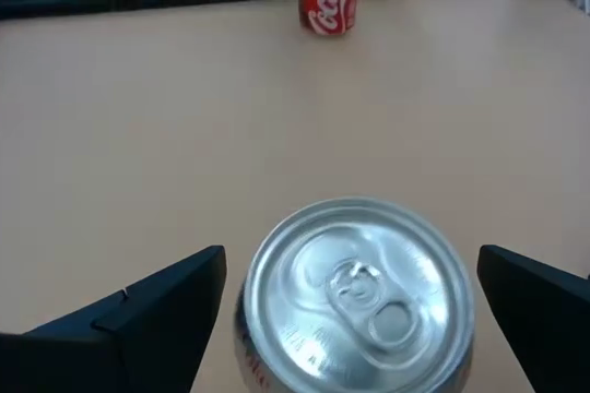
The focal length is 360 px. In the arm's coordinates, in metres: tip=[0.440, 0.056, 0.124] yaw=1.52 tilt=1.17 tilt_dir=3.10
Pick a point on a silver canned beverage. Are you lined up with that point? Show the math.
Silver canned beverage: pixel (378, 263)
Where the gripper would land if lowered straight down: (351, 293)
Gap right in the image ~ 0.010 m
Gap up in the image ~ 0.012 m
Image right, in the arm's axes = (cos(yaw), sin(yaw)) = (cos(1.52), sin(1.52)) = (0.051, 0.999)
Image up, in the arm's axes = (-sin(yaw), cos(yaw)) = (-0.999, 0.051)
Move = gap right * image right + gap up * image up = 0.010 * (0.051, 0.999) + 0.012 * (-0.999, 0.051) = (-0.011, 0.011) m
New position = tip + move = (0.440, 0.056) + (-0.011, 0.011) = (0.429, 0.067) m
Length of the move = sqrt((-0.011)**2 + 0.011**2) = 0.016 m
Lined up (within 0.02 m)? 0.016 < 0.02, so yes
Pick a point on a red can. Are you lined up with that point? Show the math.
Red can: pixel (328, 15)
Where the gripper would land if lowered straight down: (351, 293)
Gap right in the image ~ -0.002 m
Gap up in the image ~ 0.364 m
Image right, in the arm's axes = (cos(yaw), sin(yaw)) = (cos(1.52), sin(1.52)) = (0.051, 0.999)
Image up, in the arm's axes = (-sin(yaw), cos(yaw)) = (-0.999, 0.051)
Move = gap right * image right + gap up * image up = -0.002 * (0.051, 0.999) + 0.364 * (-0.999, 0.051) = (-0.364, 0.017) m
New position = tip + move = (0.440, 0.056) + (-0.364, 0.017) = (0.076, 0.073) m
Length of the move = sqrt((-0.364)**2 + 0.017**2) = 0.364 m
Lined up (within 0.02 m)? 0.364 >= 0.02, so no
